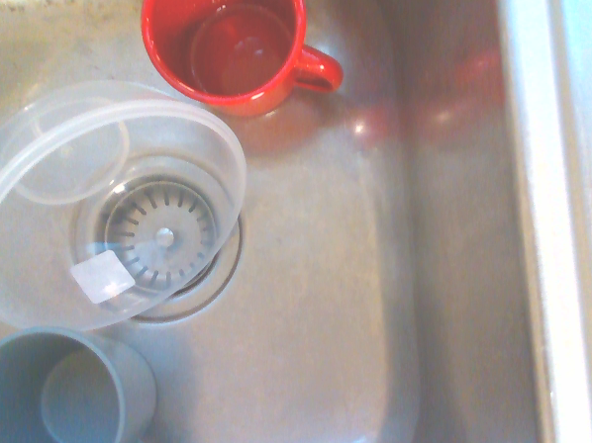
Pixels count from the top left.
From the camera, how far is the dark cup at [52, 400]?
41.2cm.
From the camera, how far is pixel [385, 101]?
41.4cm.
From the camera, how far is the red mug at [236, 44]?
41.9cm.
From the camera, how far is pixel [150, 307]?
41.8cm.
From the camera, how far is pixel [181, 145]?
42.1cm.
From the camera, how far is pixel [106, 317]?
41.7cm.
